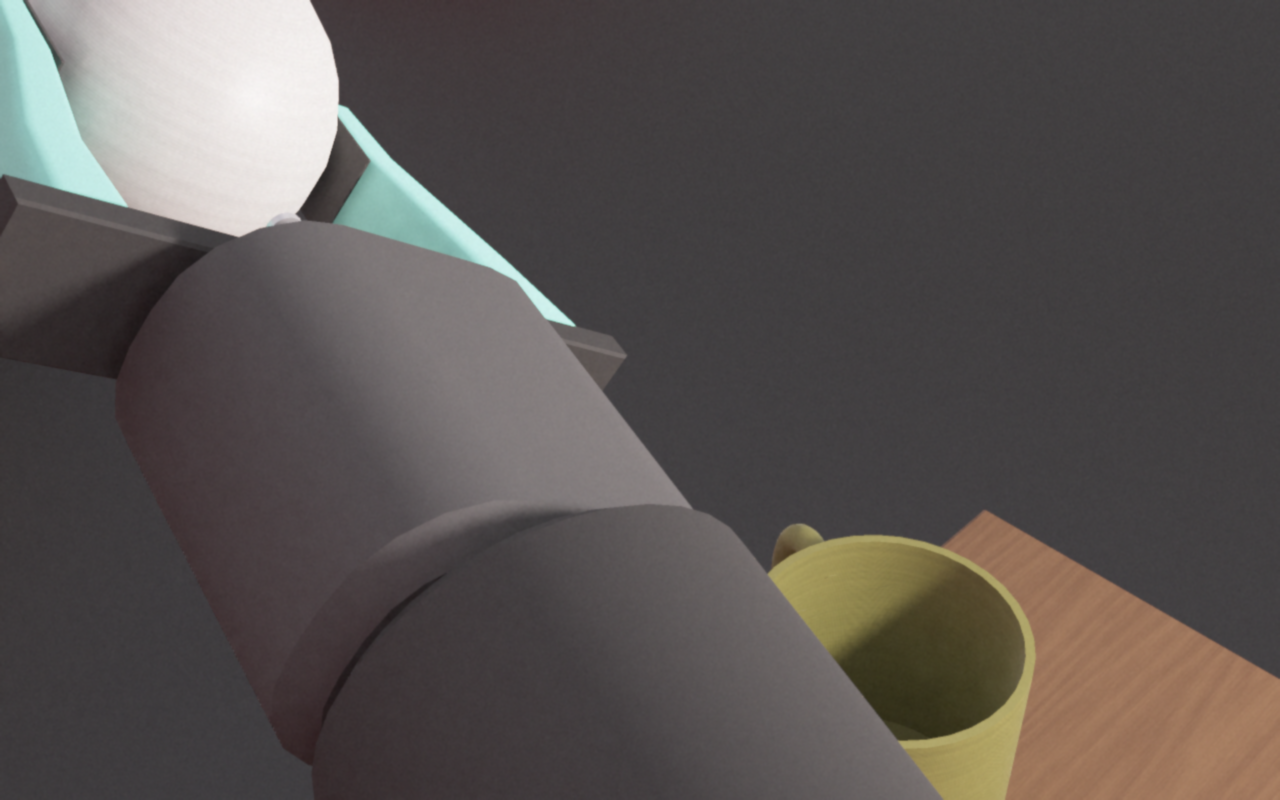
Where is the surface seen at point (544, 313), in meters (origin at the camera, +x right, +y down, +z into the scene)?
(-0.015, -0.014, 0.292)

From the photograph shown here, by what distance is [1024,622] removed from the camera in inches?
23.42

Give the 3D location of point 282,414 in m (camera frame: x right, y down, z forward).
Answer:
(-0.042, 0.002, 0.217)

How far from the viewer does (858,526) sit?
167.9cm

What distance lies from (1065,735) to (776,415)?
1124mm

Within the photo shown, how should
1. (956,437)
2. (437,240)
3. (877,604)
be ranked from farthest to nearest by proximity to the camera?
(956,437) → (877,604) → (437,240)

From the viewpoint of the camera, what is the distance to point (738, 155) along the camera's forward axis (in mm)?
2157

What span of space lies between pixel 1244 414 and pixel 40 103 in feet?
5.573

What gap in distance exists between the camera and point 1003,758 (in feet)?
1.911

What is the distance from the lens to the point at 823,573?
0.627 meters

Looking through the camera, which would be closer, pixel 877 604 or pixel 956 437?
pixel 877 604

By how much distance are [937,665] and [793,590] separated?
0.211 feet

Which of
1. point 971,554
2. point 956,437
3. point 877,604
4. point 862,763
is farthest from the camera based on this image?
point 956,437

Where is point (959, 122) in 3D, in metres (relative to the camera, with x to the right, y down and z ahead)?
(0.381, -0.331, 2.224)

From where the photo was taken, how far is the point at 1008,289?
196.4cm

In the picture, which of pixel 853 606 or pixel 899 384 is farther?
pixel 899 384

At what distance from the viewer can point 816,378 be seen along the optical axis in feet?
6.044

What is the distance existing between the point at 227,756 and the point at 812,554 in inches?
37.57

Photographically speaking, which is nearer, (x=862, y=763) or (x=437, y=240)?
(x=862, y=763)

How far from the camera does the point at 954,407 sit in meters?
1.812

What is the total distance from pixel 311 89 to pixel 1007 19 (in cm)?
224.1

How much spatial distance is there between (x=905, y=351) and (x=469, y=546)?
1.699 metres

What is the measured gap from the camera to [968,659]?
0.635 metres
